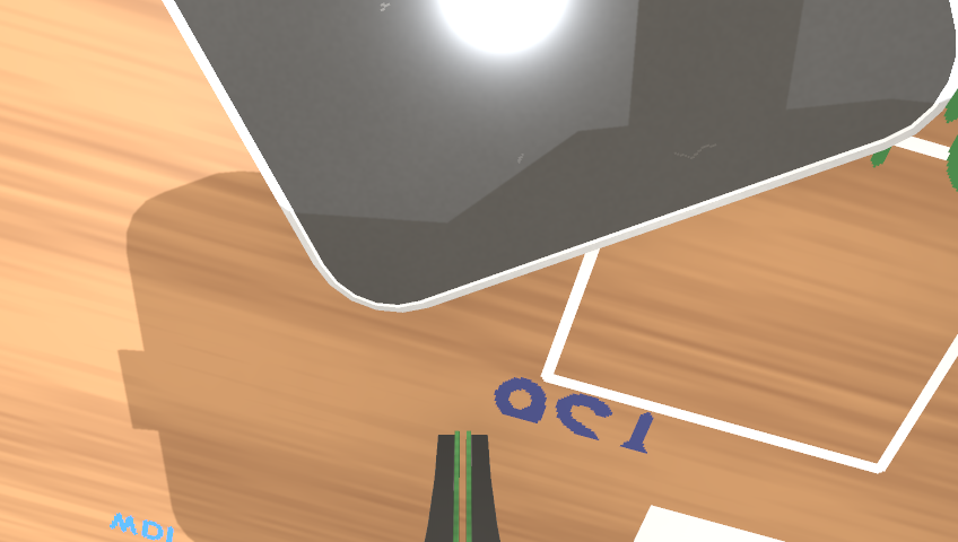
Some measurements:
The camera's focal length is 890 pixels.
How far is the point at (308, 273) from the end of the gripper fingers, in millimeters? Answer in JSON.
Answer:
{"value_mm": 31}
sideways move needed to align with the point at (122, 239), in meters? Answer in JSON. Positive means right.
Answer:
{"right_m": -0.043}
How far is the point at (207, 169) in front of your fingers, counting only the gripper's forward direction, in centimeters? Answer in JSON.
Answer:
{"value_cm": 1.2}
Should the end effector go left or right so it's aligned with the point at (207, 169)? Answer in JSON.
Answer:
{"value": "left"}
